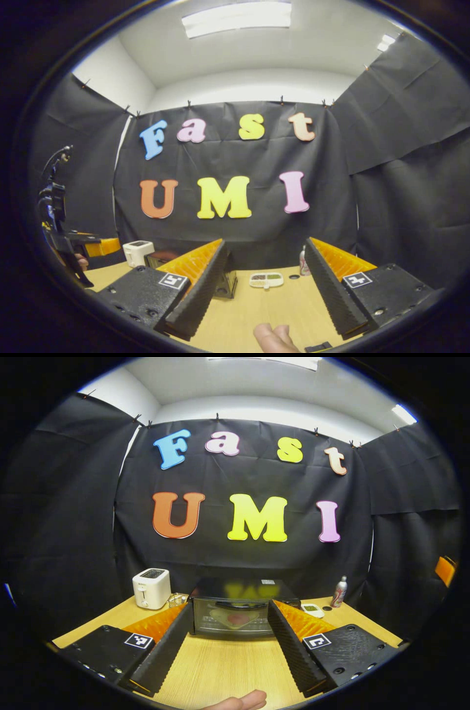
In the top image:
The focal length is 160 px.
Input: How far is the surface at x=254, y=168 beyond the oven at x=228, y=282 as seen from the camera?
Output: 64.8 cm.
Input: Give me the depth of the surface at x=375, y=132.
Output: About 62.0 cm.
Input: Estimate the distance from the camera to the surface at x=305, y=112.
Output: Close to 115.8 cm.
